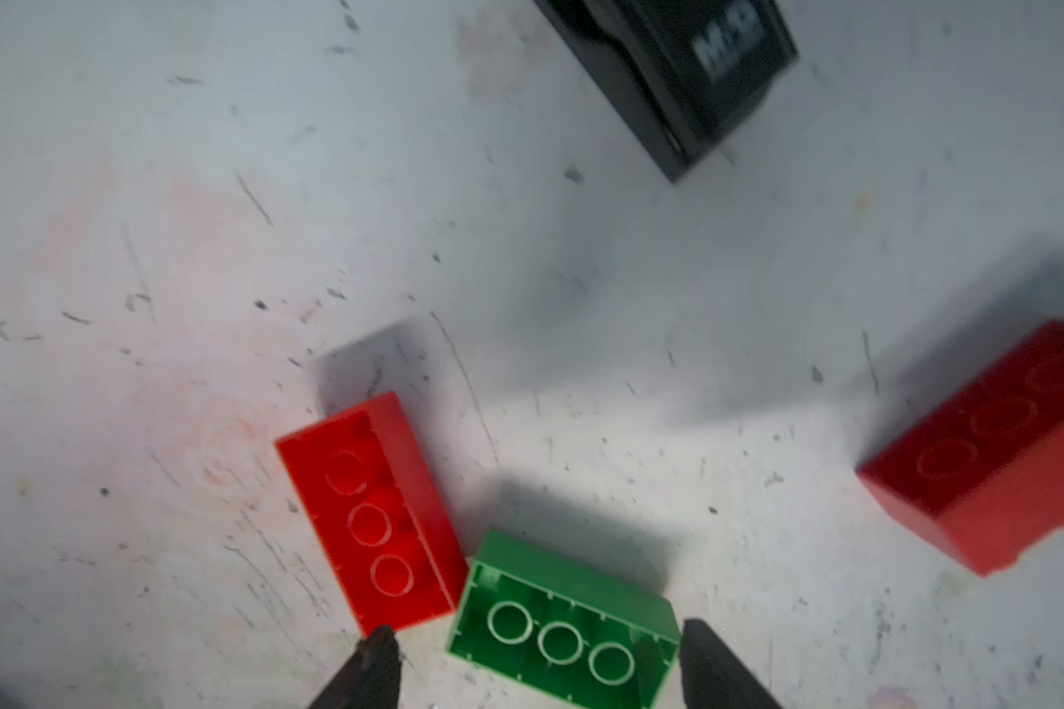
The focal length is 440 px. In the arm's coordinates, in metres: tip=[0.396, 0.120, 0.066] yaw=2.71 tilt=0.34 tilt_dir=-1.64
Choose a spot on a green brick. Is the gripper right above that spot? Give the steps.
Green brick: pixel (581, 635)
Going straight down, the gripper lands at: (551, 526)
Offset right in the picture ≈ 0.011 m
Offset up in the picture ≈ -0.020 m
Picture right, in the arm's axes = (cos(yaw), sin(yaw)) = (cos(2.71), sin(2.71)) = (-0.908, 0.418)
Picture up, in the arm's axes = (-sin(yaw), cos(yaw)) = (-0.418, -0.908)
Move = offset right × picture right + offset up × picture up = 0.011 × (-0.908, 0.418) + (-0.020) × (-0.418, -0.908) = (-0.002, 0.023) m
Target = tip + move = (0.396, 0.120) + (-0.002, 0.023) = (0.394, 0.143) m
Distance to move = √((-0.002)² + 0.023²) = 0.023 m
Lined up (within 0.02 m)? 0.023 ≥ 0.02, so no
